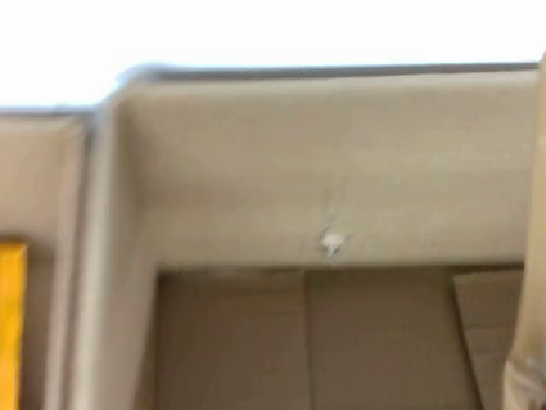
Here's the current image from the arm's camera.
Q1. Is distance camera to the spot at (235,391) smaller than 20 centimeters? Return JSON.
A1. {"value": false}

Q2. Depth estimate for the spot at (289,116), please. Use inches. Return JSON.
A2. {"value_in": 13.0}

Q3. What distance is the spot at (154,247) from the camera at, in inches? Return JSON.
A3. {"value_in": 16.0}

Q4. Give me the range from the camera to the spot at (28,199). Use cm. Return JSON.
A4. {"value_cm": 38.4}

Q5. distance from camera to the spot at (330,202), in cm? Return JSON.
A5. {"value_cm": 38.5}

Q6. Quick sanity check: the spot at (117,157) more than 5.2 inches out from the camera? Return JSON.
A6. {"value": true}

